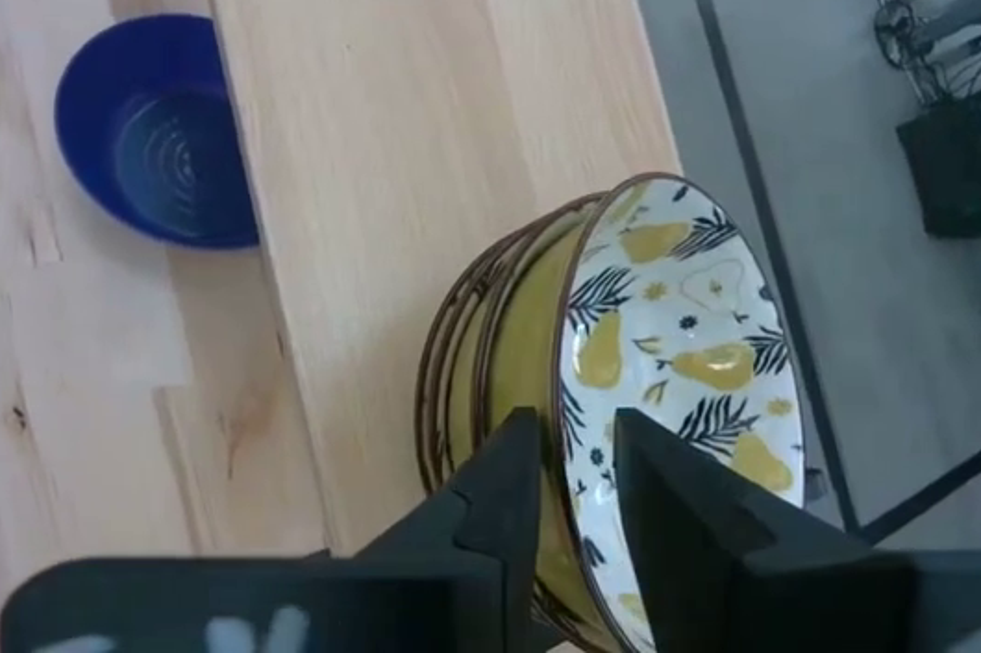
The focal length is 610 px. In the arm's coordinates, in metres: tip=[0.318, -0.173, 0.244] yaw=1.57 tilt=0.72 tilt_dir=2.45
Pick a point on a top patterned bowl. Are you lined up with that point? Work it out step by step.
Top patterned bowl: at (682, 357)
Spot straight below the gripper: (399, 426)
Error right in the image ≈ 0.069 m
Error up in the image ≈ 0.020 m
Image right, in the arm's axes = (cos(yaw), sin(yaw)) = (cos(1.57), sin(1.57)) = (0.001, 1.000)
Image up, in the arm's axes = (-sin(yaw), cos(yaw)) = (-1.000, 0.001)
Move = error right × image right + error up × image up = 0.069 × (0.001, 1.000) + 0.020 × (-1.000, 0.001) = (-0.020, 0.069) m
New position = tip + move = (0.318, -0.173) + (-0.020, 0.069) = (0.298, -0.104) m
Distance to move = √((-0.020)² + 0.069²) = 0.072 m
Lined up (within 0.02 m)? 0.072 ≥ 0.02, so no
